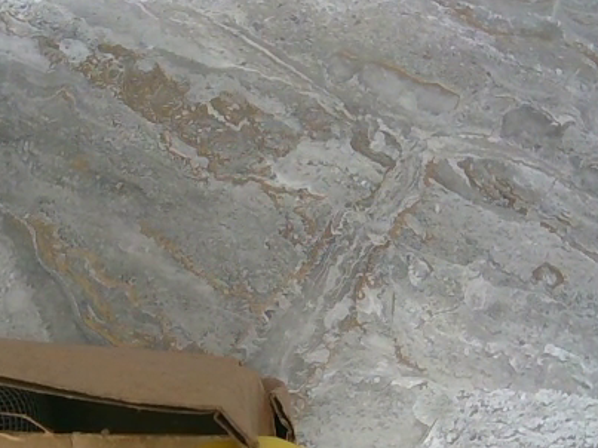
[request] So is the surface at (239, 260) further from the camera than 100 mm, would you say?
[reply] yep
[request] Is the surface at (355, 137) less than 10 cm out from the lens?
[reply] nope
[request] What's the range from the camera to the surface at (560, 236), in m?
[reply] 0.298 m or so.
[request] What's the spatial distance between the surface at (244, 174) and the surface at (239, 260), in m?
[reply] It comes to 0.044 m.
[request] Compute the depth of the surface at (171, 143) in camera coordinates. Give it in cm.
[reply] Looks like 29.4 cm.
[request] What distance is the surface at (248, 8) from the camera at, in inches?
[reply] Looks like 12.5 in.
